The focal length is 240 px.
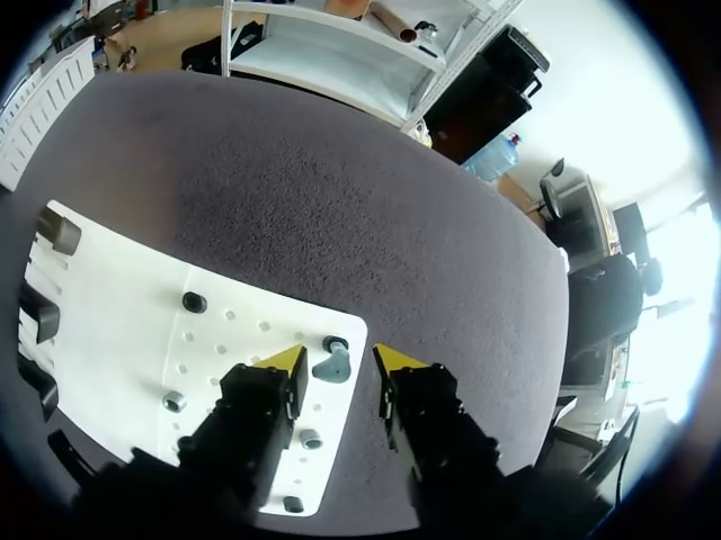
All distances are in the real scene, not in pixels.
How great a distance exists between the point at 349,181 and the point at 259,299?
10.5cm

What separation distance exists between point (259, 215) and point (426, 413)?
13.8 centimetres

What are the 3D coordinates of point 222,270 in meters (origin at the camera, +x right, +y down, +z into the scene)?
(-0.073, 0.005, 0.127)

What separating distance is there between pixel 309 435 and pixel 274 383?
6.5 centimetres

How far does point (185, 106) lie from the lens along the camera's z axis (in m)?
0.14

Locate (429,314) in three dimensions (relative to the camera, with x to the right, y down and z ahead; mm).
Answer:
(61, 38, 165)

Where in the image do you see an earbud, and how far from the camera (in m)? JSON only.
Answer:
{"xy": [334, 365], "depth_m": 0.096}

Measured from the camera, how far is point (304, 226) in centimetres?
15.0

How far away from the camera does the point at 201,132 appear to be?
0.14m

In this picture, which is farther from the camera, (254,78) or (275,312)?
(254,78)

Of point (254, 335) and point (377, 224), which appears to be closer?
point (254, 335)

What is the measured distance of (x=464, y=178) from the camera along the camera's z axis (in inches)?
8.69

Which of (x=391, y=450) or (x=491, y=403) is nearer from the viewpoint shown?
(x=391, y=450)

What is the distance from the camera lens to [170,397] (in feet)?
0.28

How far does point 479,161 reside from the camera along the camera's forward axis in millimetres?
1253

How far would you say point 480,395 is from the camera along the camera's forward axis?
164 millimetres

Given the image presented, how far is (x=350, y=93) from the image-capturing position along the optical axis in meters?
1.04

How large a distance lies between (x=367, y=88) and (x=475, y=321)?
4.562ft
